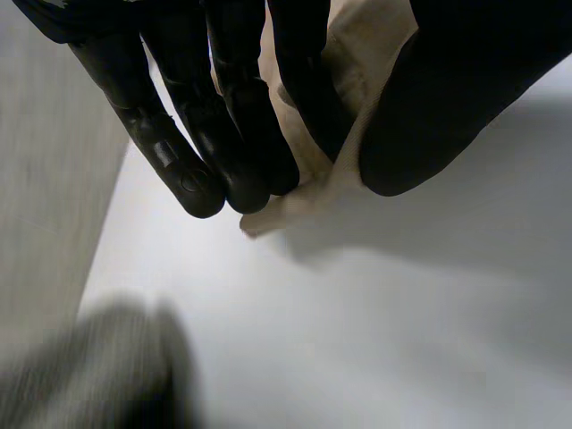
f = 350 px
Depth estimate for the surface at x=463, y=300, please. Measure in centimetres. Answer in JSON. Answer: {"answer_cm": 12.5}
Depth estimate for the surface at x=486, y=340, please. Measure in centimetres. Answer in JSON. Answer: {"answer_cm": 11.6}
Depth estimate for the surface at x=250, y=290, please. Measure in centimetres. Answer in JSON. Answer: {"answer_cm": 21.4}
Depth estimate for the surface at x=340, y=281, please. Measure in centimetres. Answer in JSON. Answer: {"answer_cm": 16.5}
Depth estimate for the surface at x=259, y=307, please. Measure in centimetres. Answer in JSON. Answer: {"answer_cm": 20.4}
